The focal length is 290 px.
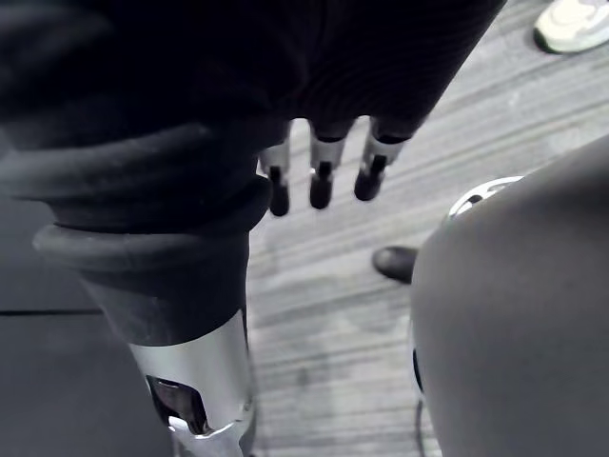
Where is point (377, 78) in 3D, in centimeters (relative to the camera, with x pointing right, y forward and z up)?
(2.0, 7.2, 4.1)

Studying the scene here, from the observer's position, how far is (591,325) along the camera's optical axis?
0.285 feet

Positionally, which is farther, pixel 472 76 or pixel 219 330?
pixel 472 76

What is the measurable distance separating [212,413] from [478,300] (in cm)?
10.7

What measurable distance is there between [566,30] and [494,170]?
0.247 metres

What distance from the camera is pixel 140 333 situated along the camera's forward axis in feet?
0.202

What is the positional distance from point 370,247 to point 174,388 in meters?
0.533

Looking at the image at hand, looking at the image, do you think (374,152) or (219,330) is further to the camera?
(374,152)

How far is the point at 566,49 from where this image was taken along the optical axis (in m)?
0.461

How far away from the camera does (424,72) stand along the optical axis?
0.074 meters

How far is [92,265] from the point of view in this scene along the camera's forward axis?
0.052 metres

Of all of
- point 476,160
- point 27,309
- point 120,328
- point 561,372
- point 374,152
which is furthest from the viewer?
point 476,160

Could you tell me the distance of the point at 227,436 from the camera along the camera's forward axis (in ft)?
0.267

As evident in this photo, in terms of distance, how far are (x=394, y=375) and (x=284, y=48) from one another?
1.908 feet

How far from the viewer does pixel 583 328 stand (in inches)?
3.47

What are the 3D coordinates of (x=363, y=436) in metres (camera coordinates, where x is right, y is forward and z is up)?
(0.124, 0.536, -0.366)

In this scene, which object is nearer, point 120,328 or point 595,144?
point 120,328

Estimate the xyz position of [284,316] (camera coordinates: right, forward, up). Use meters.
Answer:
(-0.028, 0.635, -0.167)

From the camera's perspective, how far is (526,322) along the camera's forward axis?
0.101 m

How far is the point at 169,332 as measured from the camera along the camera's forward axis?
0.205ft

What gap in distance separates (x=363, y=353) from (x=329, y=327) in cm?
7.9

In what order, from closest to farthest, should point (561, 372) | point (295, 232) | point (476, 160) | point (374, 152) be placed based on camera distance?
point (561, 372)
point (374, 152)
point (476, 160)
point (295, 232)

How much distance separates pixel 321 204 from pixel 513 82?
555 mm
